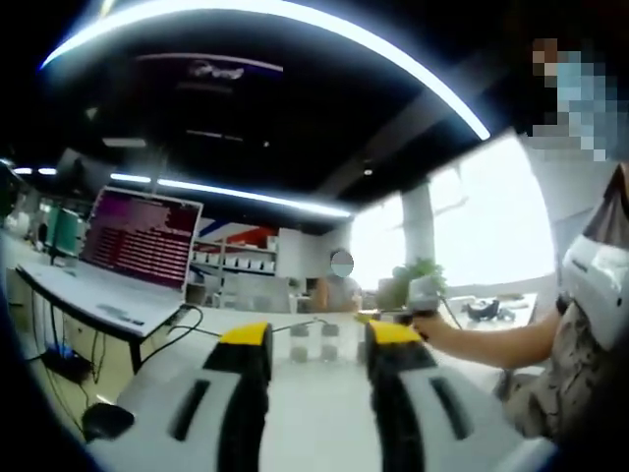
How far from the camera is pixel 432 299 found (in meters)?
0.348

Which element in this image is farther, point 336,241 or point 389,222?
point 336,241

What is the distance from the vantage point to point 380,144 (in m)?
2.853

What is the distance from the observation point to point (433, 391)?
50mm

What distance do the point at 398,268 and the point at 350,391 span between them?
1053 mm

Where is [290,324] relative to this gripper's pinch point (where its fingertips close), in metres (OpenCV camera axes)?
(-0.134, 0.373, 0.763)

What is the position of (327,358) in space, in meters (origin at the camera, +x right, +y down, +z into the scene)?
(0.020, 0.304, 0.433)

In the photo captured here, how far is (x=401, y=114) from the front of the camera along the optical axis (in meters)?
2.218

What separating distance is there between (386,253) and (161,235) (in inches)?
148.91

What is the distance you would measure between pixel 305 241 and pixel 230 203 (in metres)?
2.383

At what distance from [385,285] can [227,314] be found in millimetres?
997

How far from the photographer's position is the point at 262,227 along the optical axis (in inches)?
222.86

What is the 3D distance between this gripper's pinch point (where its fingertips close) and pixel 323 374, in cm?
33.1

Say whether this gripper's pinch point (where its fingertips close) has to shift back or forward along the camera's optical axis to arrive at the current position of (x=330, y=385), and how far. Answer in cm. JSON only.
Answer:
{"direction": "forward", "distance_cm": 17.2}

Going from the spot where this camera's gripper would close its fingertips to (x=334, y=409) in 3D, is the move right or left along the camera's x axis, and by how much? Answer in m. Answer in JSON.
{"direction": "right", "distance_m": 0.024}

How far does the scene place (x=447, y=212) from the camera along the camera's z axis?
8.512 ft

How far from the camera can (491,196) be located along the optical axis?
1.903 m

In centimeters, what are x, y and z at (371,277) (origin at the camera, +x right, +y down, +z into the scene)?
(107.6, 91.1, 405.4)

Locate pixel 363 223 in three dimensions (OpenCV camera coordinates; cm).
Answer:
(100.2, -22.2, 464.8)

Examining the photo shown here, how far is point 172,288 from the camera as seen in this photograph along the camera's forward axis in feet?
1.155

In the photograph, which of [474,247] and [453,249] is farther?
[453,249]

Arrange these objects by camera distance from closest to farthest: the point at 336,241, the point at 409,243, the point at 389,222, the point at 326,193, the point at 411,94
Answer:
the point at 411,94, the point at 409,243, the point at 389,222, the point at 326,193, the point at 336,241

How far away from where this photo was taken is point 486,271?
188.6cm

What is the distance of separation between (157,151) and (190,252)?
13.77 inches

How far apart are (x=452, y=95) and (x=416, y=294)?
6.650 ft

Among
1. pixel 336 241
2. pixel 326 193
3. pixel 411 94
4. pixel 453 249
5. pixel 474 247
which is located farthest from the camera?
pixel 336 241

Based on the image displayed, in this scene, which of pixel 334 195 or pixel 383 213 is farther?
pixel 334 195
